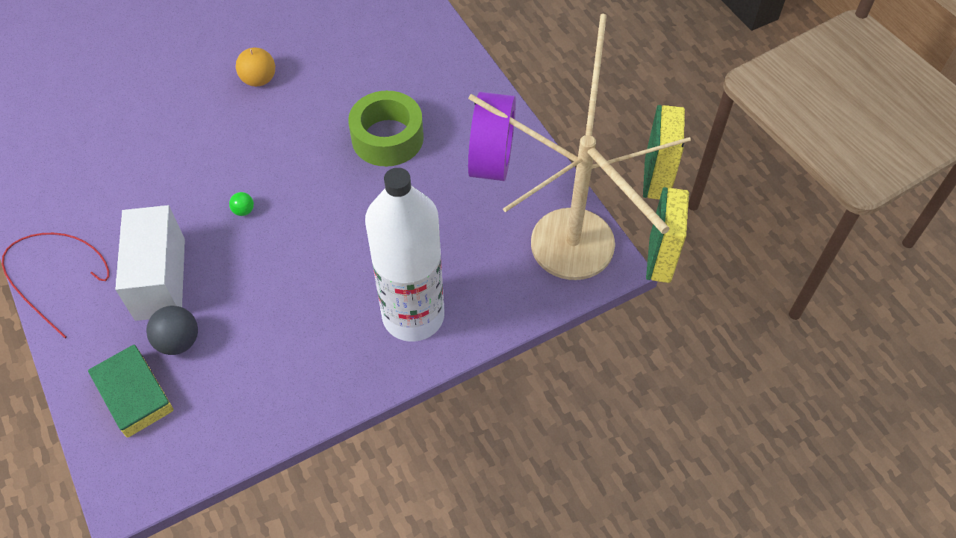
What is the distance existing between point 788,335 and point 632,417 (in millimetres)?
438

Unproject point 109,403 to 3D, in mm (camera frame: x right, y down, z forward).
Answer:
(-478, 174, 1228)

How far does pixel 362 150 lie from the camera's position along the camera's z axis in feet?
4.79

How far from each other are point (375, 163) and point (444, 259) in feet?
0.68

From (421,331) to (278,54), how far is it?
1.983 ft

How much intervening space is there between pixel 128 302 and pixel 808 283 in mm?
1485

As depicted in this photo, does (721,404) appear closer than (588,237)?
No

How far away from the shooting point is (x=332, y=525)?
199.4cm

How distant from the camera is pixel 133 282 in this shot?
1.26 meters

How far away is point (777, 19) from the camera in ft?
9.16

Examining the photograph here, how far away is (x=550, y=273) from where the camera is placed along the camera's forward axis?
1.36 m

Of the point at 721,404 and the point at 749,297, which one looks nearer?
the point at 721,404

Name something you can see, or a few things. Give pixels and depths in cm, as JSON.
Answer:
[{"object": "ball", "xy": [172, 330], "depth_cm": 125.0}, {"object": "bottle", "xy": [406, 258], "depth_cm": 113.2}]

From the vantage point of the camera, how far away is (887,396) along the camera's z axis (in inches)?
84.70

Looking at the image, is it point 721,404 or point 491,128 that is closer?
point 491,128

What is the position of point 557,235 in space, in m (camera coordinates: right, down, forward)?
(0.117, -0.049, 1.388)

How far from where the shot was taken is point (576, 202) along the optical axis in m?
1.29

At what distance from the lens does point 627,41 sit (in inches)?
108.37
